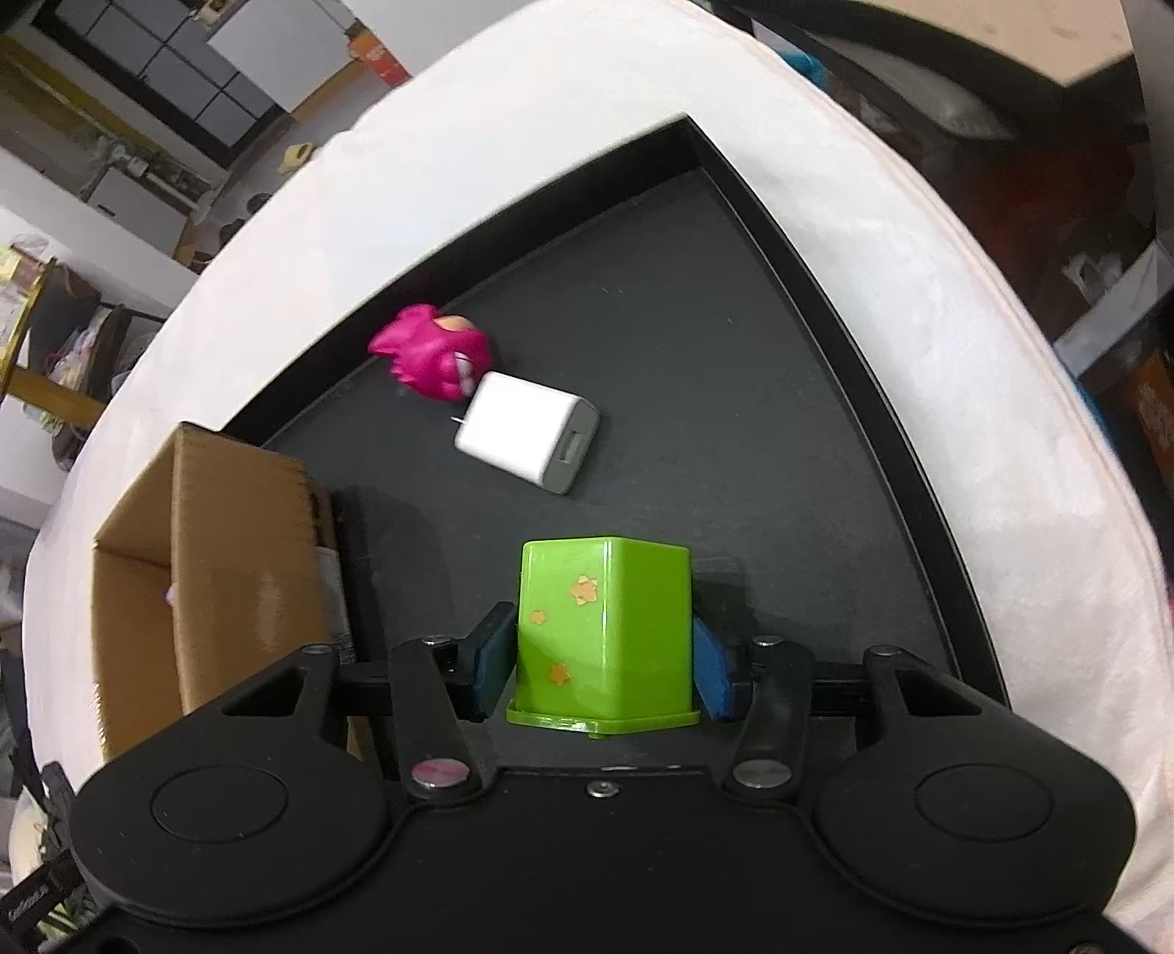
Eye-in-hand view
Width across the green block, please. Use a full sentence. The estimated width of the green block is 4.3 cm.
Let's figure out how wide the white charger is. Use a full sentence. The width across the white charger works out to 3.6 cm.
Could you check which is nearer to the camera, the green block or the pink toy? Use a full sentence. The green block and the pink toy differ in depth, and the closer of them is the green block.
